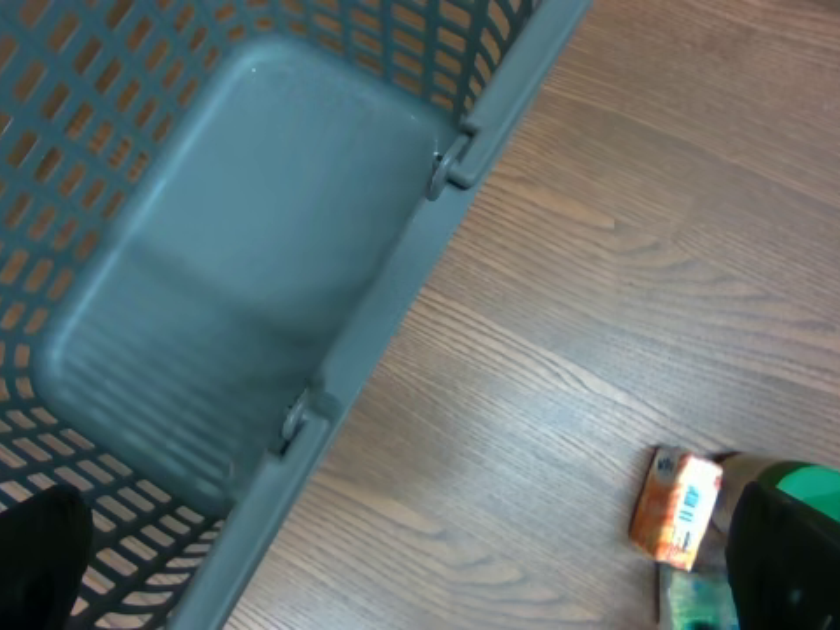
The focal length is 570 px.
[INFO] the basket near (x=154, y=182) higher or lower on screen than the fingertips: higher
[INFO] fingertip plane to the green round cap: 198 mm
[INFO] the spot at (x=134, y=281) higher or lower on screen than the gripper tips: higher
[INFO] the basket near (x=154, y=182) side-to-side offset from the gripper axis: 195 mm to the left
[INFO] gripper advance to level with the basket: 393 mm
